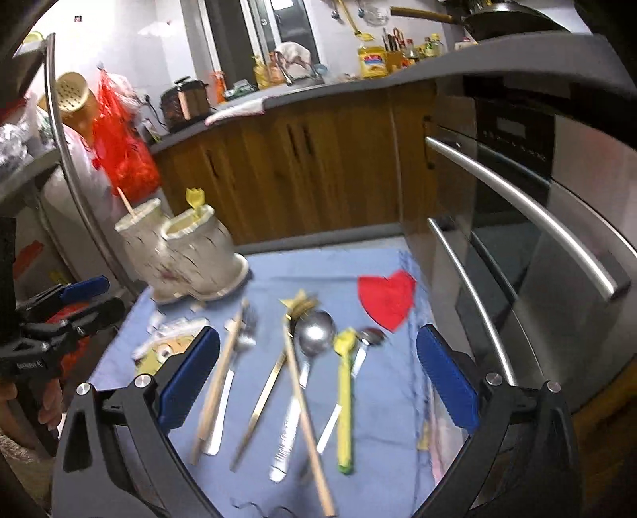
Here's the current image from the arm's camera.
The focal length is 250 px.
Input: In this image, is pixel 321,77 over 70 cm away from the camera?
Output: Yes
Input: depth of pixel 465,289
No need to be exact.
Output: 39 cm
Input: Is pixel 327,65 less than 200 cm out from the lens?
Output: Yes
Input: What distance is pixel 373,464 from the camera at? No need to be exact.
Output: 13 cm
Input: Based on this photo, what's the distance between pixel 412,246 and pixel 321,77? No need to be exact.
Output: 107 cm
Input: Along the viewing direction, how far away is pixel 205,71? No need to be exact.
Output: 118 cm
